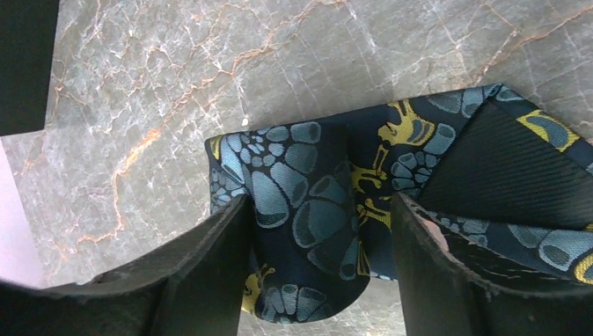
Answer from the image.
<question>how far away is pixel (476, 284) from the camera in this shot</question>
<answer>Around 6.5 cm.</answer>
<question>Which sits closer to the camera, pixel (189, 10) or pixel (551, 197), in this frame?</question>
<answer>Going with pixel (551, 197).</answer>
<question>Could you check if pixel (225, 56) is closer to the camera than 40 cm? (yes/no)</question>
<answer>Yes.</answer>
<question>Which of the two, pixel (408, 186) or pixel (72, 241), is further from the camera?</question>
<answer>Pixel (72, 241), by depth.</answer>
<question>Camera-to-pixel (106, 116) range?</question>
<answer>Roughly 28.4 cm from the viewpoint.</answer>
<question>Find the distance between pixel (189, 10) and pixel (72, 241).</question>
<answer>Best guess: 28.1 cm.</answer>
